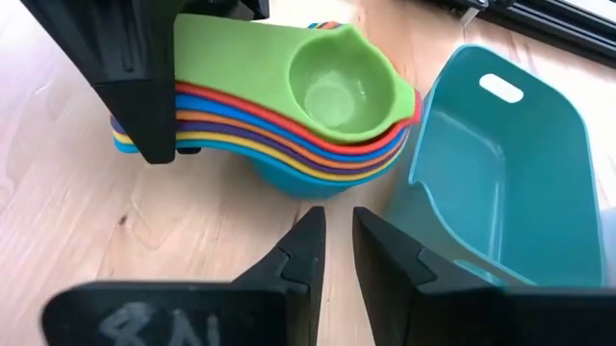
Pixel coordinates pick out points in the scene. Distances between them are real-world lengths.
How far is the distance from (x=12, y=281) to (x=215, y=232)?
3.28 inches

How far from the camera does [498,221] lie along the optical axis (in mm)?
220

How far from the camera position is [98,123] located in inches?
6.63

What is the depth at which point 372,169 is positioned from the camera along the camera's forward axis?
0.431 ft

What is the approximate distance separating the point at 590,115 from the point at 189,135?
1.364 ft

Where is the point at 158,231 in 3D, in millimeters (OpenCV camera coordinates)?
(-74, 29, 153)

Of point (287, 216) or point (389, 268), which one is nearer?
point (389, 268)

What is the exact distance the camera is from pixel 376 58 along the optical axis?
0.410 feet

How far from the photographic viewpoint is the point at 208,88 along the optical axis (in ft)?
0.374

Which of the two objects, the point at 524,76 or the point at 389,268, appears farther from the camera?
the point at 524,76

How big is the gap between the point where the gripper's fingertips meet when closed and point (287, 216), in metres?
0.073

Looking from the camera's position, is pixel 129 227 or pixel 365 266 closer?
pixel 365 266

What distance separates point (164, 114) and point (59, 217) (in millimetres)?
84

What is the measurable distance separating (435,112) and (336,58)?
6.08 inches

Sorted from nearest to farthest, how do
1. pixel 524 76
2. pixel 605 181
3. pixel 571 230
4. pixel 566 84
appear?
pixel 571 230 → pixel 524 76 → pixel 605 181 → pixel 566 84

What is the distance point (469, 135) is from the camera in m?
0.253

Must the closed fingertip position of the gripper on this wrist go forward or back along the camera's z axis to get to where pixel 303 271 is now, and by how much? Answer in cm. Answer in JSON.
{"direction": "back", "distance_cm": 4.6}

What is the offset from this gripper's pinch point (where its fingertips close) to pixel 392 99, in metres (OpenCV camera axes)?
(0.024, -0.048, 0.015)

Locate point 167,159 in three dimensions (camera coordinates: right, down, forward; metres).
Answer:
(-0.054, -0.005, 0.120)

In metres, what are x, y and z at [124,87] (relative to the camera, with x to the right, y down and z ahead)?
(-0.060, -0.028, 0.101)

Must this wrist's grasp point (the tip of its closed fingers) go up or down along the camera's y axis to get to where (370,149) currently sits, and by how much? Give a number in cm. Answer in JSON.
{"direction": "up", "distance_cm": 2.8}

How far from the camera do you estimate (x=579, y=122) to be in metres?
0.206

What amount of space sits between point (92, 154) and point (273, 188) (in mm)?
97

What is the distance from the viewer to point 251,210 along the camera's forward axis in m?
0.173

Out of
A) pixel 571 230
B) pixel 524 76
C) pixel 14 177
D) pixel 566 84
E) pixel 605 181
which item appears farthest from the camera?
pixel 566 84

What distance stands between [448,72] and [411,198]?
0.116 m

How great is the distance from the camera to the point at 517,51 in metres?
0.347
